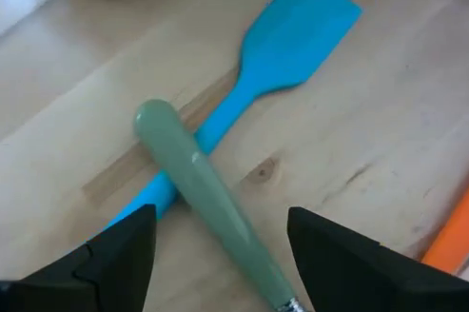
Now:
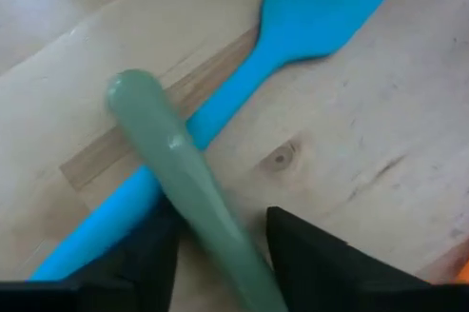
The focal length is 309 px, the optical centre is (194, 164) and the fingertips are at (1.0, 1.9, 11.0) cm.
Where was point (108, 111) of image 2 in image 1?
[134, 133]
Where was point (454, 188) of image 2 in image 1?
[414, 191]
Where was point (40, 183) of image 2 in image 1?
[66, 201]
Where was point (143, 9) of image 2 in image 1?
[147, 56]
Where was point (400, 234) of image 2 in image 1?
[369, 231]
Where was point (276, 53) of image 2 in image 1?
[254, 86]
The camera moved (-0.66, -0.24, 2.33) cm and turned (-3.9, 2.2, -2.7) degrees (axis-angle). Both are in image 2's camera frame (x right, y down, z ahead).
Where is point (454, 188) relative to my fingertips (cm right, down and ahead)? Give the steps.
Match in image 1: (414, 191)
Lens distortion: small
Corrected for the turn = (414, 191) rotated by (3.9, -2.2, 2.7) degrees = (395, 179)
Shift in x = 395 − 454 = -59 px
Pixels from centre = 395 − 194 = 201 px
Depth = (focal length × move right − pixels from centre × move ahead) ÷ shift = (309 × (-0.66) − 201 × 2.33) ÷ (-59) = (-203.94 − 468.33) ÷ (-59) = -672.27 ÷ (-59) = 11.4 cm
Right of the camera = (x − centre x) × depth ÷ focal length = (454 − 194) × 11.4 ÷ 309 = 9.6 cm
Down from the camera = (y − centre y) × depth ÷ focal length = (188 − 164) × 11.4 ÷ 309 = 0.9 cm
Offset = (right, down, depth) − fingertips = (9.6, 0.9, 11.4) − (1.0, 1.9, 11.0) = (8.6, -1.0, 0.4) cm
Would closing now pinch that exact spot? no
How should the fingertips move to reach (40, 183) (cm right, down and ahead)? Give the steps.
Match in image 1: (66, 201)
Lens distortion: small
Corrected for the turn = (66, 201) rotated by (3.9, -2.2, 2.7) degrees = (51, 174)
Shift in x = 51 − 40 = 11 px
Pixels from centre = 51 − 194 = -143 px
Depth = (focal length × move right − pixels from centre × move ahead) ÷ shift = (309 × (-0.66) − (-143) × 2.33) ÷ 11 = (-203.94 − (-333.19)) ÷ 11 = 129.25 ÷ 11 = 11.8 cm
Right of the camera = (x − centre x) × depth ÷ focal length = (40 − 194) × 11.8 ÷ 309 = -5.9 cm
Down from the camera = (y − centre y) × depth ÷ focal length = (183 − 164) × 11.8 ÷ 309 = 0.7 cm
Offset = (right, down, depth) − fingertips = (-5.9, 0.7, 11.8) − (1.0, 1.9, 11.0) = (-6.9, -1.2, 0.8) cm
Would closing now pinch that exact spot? no
